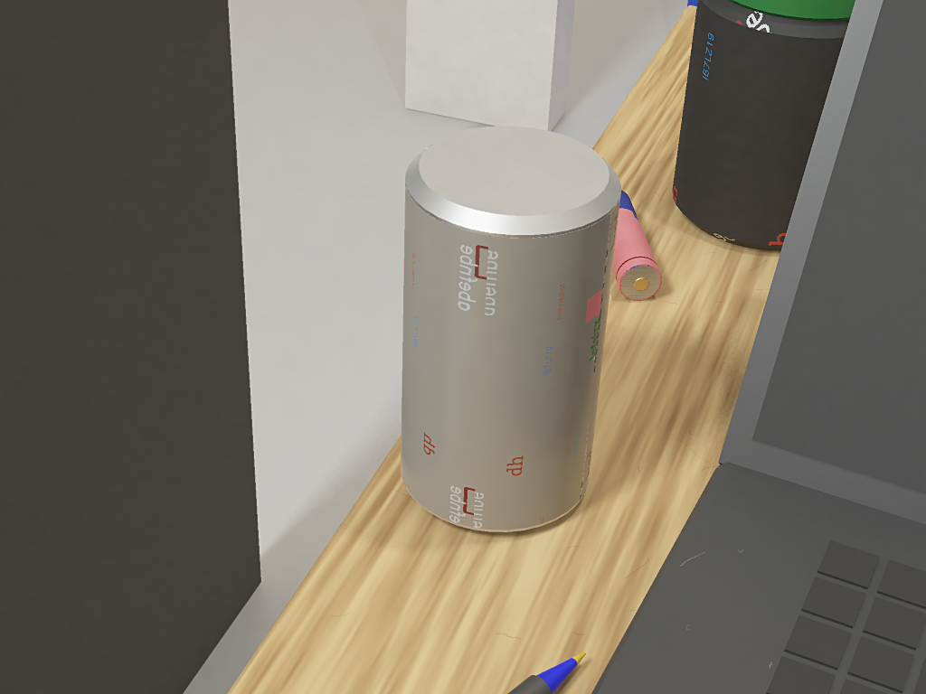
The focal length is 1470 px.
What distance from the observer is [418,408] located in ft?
1.556

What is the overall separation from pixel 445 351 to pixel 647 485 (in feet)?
0.346

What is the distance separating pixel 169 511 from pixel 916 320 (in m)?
0.741

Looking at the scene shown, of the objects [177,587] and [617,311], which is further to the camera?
[177,587]

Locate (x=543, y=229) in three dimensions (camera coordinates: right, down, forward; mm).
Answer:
(23, -34, 422)

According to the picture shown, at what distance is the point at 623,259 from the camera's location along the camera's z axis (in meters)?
0.609

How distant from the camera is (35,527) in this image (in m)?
0.933

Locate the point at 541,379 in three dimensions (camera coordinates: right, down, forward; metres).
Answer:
(0.024, 0.010, 0.452)

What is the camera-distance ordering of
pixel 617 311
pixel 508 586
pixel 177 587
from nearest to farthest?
pixel 508 586
pixel 617 311
pixel 177 587

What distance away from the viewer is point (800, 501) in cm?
49.2

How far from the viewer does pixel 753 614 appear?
44.8 centimetres

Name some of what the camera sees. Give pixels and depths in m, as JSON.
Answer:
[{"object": "can", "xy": [504, 323], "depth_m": 0.438}]

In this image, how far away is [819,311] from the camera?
0.499m

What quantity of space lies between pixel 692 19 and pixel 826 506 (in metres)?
0.452

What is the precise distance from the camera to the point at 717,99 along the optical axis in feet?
2.035

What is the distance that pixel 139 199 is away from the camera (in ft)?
3.157

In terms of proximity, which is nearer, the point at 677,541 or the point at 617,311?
the point at 677,541

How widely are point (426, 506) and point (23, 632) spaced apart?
0.547 meters
